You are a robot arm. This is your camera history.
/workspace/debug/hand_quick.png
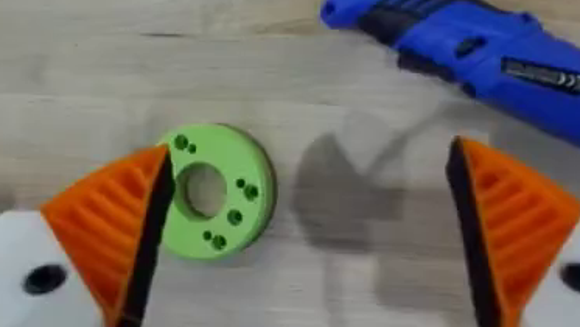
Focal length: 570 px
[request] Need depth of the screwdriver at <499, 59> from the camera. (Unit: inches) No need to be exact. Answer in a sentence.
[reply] In this image, the depth of the screwdriver at <499, 59> is roughly 12 in.
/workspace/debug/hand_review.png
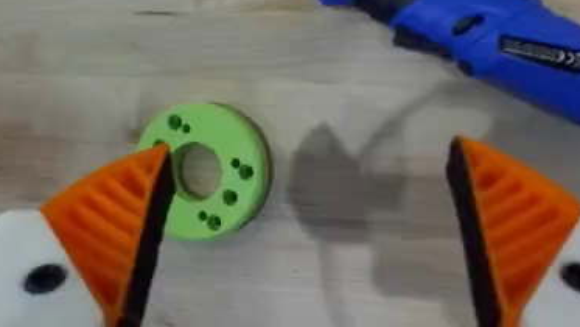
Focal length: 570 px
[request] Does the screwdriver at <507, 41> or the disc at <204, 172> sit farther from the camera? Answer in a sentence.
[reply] Looking at the screwdriver at <507, 41> and the disc at <204, 172>, the one further back is the disc.
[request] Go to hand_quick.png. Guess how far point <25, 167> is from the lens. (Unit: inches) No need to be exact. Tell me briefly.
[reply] The depth of point <25, 167> is 17 in.
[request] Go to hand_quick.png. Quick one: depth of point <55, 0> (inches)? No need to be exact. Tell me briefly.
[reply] The distance between the lens and point <55, 0> is 17 in.
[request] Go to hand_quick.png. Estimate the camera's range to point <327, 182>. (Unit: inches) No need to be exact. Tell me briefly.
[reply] The depth of point <327, 182> is 14 in.
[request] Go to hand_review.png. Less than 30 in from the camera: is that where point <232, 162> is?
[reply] Yes.
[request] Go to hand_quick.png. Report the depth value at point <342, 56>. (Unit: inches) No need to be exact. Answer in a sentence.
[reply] Seen from the camera, point <342, 56> lies at a depth of 14 in.
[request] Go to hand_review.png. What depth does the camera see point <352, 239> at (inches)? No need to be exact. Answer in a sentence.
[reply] Relative to the camera, point <352, 239> sits at a depth of 14 in.
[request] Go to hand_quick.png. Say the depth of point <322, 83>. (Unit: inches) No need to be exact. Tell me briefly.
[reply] The picture puts point <322, 83> at a depth of 15 in.
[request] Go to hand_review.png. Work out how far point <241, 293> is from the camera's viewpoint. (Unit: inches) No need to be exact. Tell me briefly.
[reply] In camera coordinates, point <241, 293> has a depth of 15 in.
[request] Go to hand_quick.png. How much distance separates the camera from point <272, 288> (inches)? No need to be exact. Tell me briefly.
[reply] The distance between the lens and point <272, 288> is 15 in.
